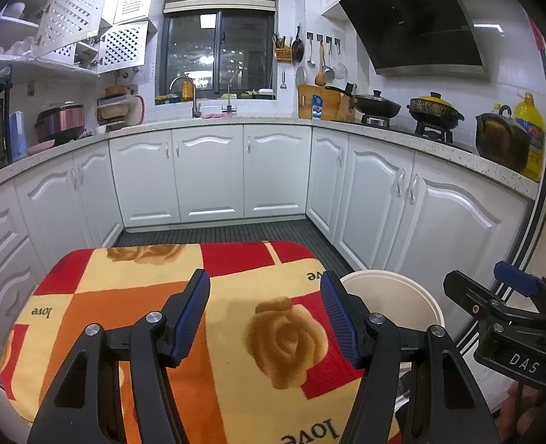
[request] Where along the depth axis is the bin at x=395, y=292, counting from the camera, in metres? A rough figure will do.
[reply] around 0.47 metres
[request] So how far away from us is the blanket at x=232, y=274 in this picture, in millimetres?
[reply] around 368 millimetres
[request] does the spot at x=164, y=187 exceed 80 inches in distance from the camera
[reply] no
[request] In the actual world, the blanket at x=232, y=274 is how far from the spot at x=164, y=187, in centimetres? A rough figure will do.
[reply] around 124 centimetres
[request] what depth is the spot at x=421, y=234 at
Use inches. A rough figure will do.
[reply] around 26 inches
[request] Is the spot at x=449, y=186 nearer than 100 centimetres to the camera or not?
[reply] yes
